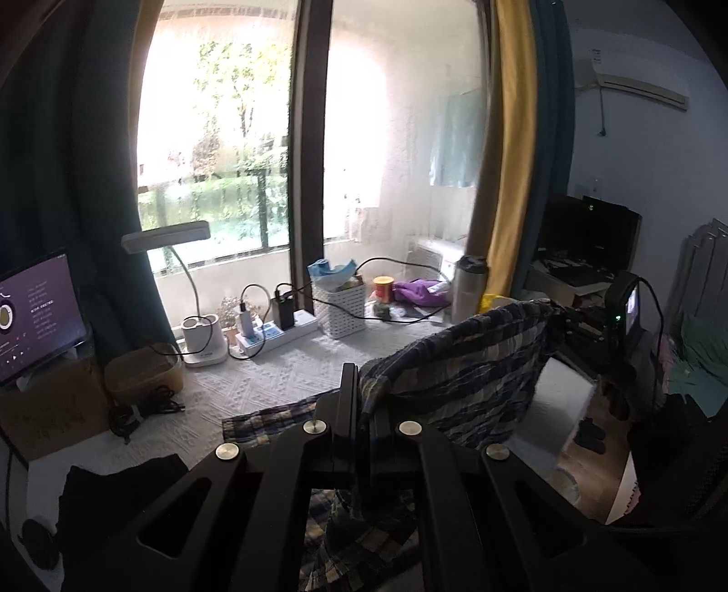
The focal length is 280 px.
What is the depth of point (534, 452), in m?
0.331
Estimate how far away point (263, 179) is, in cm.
57.6
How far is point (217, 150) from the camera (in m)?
0.482
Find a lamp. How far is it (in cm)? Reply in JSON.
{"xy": [205, 342], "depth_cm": 53.3}
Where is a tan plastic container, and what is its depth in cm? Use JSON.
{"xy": [132, 375], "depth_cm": 36.6}
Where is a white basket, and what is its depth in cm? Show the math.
Pixel: (335, 321)
Endpoints: (315, 313), (364, 310)
Size in the image = √((364 - 315)² + (313 - 310)²) = 49 px
Real size ≈ 11.5 cm
Distance from the camera = focal length × real size / size in the image = 280 × 11.5 / 49 = 65.7 cm
